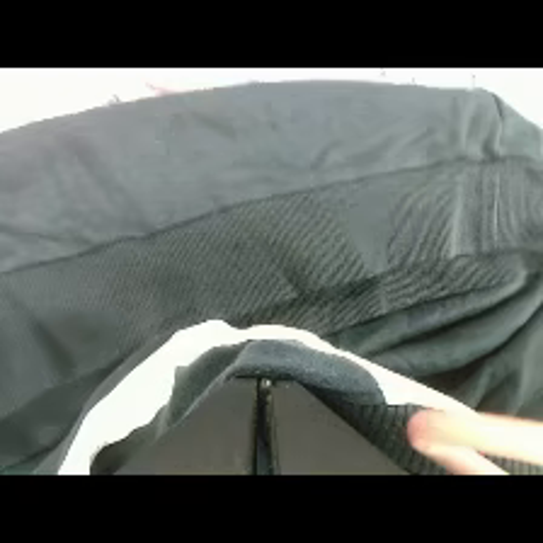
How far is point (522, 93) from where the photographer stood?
1.072ft

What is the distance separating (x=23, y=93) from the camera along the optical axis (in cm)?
22.8

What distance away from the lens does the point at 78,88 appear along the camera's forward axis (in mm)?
236
